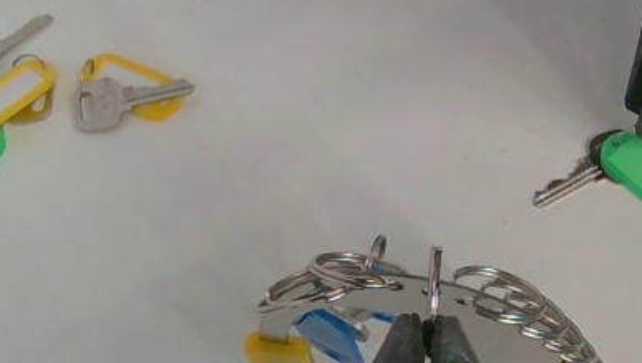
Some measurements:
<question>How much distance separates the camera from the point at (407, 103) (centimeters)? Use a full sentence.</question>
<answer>The camera is separated from the point at (407, 103) by 32 centimeters.</answer>
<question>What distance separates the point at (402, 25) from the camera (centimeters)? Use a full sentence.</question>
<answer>Relative to the camera, the point at (402, 25) sits at a depth of 34 centimeters.</answer>
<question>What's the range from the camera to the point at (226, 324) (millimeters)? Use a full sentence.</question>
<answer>The range from the camera to the point at (226, 324) is 285 millimeters.</answer>
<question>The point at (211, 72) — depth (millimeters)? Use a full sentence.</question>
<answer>In camera coordinates, the point at (211, 72) has a depth of 346 millimeters.</answer>
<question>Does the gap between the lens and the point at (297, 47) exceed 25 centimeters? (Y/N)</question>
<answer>Y.</answer>
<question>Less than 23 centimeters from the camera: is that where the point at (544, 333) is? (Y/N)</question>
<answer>Y.</answer>
